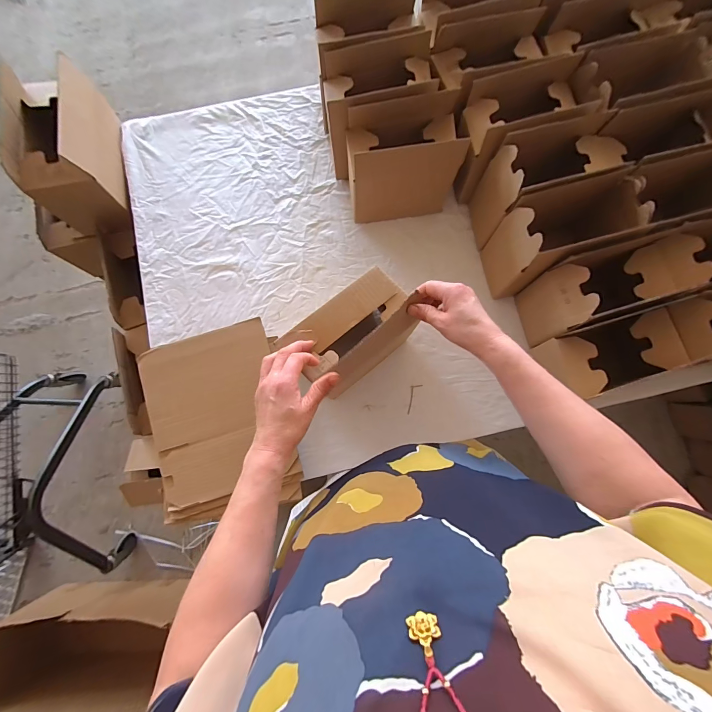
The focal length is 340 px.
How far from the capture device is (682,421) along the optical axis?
1.273 meters

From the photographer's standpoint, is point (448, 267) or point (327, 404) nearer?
point (327, 404)

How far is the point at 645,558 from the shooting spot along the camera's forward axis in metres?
0.213

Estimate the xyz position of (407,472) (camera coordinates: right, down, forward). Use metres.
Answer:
(0.057, 0.129, 0.378)

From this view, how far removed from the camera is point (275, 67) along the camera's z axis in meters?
1.656

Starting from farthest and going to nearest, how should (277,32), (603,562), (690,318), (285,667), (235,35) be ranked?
(277,32) → (235,35) → (690,318) → (603,562) → (285,667)

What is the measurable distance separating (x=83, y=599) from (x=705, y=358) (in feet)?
5.805

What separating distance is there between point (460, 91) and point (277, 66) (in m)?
1.554

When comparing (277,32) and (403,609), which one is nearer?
(403,609)

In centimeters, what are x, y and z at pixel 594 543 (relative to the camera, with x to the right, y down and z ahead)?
(16.3, 12.8, 23.2)

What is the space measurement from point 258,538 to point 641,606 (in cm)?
31.1

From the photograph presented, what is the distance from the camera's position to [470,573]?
0.207m

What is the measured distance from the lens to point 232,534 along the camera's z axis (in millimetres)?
349

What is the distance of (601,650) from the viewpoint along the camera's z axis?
0.153 metres

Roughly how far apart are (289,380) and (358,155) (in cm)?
43.7

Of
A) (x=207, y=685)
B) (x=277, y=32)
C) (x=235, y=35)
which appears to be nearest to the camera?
(x=207, y=685)

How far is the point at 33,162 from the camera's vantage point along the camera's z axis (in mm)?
615

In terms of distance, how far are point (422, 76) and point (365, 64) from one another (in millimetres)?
104

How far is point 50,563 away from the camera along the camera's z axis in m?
1.365

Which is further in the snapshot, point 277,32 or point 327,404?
point 277,32

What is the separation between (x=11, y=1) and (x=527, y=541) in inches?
114.76

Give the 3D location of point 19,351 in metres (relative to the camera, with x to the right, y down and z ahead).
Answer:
(-1.443, -0.018, 1.457)

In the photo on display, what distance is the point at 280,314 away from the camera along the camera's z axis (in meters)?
0.683
